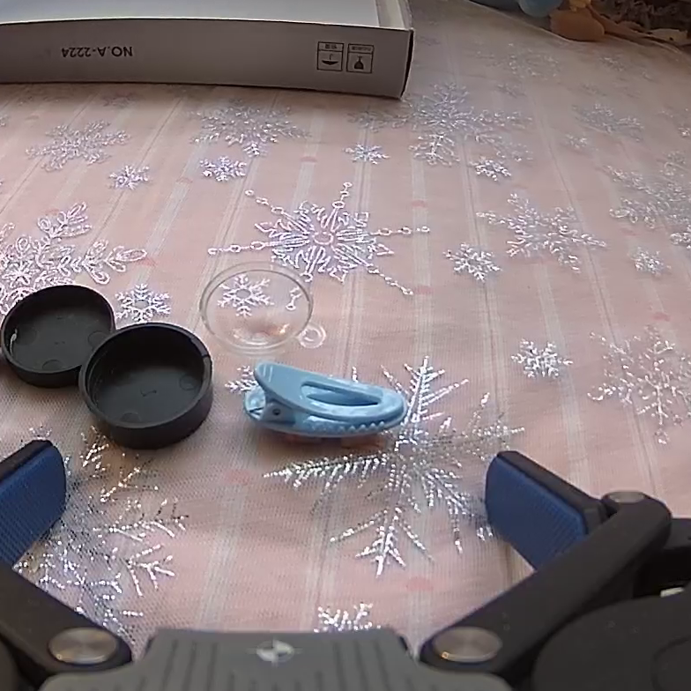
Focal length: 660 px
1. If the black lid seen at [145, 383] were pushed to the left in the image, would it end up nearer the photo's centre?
no
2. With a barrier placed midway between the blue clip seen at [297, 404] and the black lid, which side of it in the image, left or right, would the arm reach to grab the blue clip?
right
